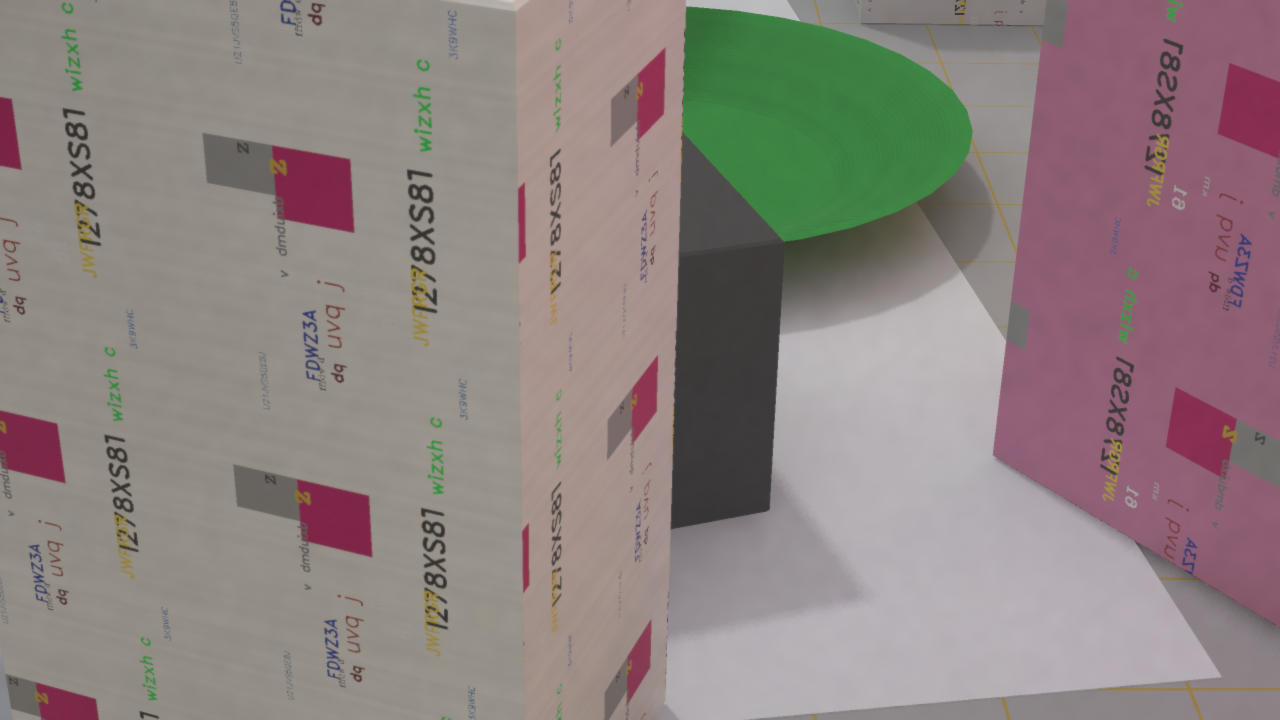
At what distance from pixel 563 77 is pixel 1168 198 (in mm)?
169

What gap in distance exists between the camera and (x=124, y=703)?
1.140ft

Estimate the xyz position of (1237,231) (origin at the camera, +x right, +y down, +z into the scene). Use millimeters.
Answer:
(113, -24, 395)

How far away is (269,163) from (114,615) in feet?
0.306

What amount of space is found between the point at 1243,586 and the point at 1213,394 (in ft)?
0.133

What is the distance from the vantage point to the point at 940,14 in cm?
71.3

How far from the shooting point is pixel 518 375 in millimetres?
287

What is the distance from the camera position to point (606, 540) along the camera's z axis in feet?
1.109

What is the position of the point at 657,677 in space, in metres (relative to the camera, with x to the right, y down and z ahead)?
(0.003, 0.058, 0.383)

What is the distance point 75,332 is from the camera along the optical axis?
313 millimetres

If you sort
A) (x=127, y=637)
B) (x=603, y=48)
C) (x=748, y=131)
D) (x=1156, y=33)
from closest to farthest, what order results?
(x=603, y=48)
(x=127, y=637)
(x=1156, y=33)
(x=748, y=131)

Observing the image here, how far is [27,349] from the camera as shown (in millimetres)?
318

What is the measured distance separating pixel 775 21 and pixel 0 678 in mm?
351

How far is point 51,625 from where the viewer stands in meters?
0.345

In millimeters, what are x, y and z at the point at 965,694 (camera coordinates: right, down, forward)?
(62, 64, 396)

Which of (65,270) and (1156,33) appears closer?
(65,270)

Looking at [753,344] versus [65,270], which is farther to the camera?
[753,344]

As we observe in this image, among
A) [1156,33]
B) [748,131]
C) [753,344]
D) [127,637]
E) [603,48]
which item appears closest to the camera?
[603,48]

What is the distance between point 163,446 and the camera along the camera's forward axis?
0.317 metres

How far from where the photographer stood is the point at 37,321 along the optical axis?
12.38 inches

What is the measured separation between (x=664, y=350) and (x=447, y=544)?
0.200 feet

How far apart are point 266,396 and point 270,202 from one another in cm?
3.2

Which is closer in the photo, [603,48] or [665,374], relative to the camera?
[603,48]
